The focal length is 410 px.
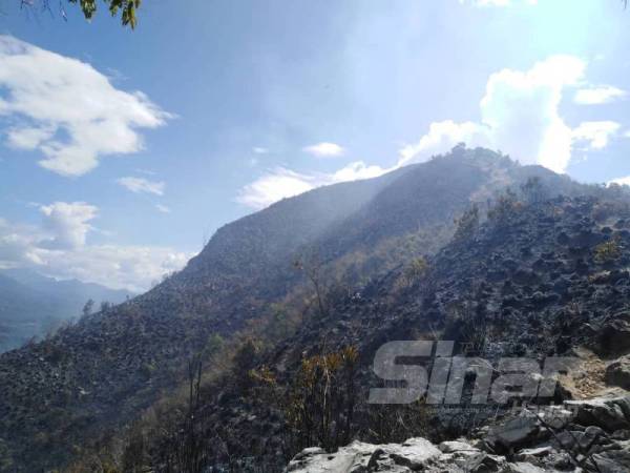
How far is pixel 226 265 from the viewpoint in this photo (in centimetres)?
5781

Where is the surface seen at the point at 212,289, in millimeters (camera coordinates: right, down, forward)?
(-12543, 6497, 49875)

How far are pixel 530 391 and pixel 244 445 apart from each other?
348 inches

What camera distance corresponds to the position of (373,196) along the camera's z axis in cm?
7194

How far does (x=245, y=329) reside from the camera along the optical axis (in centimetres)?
3534

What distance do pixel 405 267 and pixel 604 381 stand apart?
65.6ft

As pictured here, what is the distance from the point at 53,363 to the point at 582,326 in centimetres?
3431

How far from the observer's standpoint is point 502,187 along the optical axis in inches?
2039

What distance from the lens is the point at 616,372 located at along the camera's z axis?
7207 mm

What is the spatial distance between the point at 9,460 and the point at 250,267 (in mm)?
37864

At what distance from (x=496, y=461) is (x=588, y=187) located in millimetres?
49213

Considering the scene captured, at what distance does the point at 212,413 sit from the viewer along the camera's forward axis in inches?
650

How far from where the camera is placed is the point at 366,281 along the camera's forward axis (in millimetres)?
30797

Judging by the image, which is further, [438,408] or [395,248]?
[395,248]

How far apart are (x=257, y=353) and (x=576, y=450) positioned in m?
20.9

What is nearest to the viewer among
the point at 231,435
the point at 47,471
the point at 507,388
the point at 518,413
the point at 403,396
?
the point at 518,413

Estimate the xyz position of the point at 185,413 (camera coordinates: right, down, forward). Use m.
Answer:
(-5.90, 8.05, 18.53)

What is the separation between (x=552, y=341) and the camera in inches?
432

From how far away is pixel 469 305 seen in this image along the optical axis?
53.5 feet

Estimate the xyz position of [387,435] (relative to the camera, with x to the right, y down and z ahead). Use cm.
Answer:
(143, 391, 799)

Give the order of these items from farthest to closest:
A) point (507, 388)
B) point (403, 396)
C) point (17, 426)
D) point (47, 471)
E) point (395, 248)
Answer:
point (395, 248) → point (17, 426) → point (47, 471) → point (403, 396) → point (507, 388)

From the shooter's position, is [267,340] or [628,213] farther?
[267,340]

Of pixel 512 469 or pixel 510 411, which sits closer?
pixel 512 469
